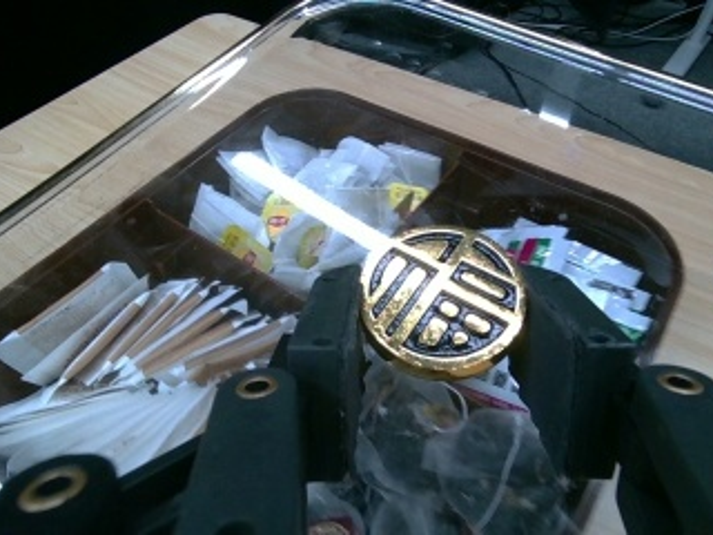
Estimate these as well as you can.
How far off is the surface at x=132, y=177 from the surface at x=116, y=67 (cm)? Format: JSON
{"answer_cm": 16.6}
farther from camera: the surface at x=116, y=67 or the surface at x=531, y=290? Format: JSON
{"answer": "surface at x=116, y=67"}
What is the distance between the camera and the surface at x=3, y=417 (cm)? Format: JSON
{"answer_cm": 21.3}
What's the depth of the surface at x=132, y=177 in this frame (cm)? Format: JSON
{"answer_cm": 37.2}
Is the separation between the surface at x=90, y=279 and the camera under 11 centimeters? Format: JSON
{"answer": false}
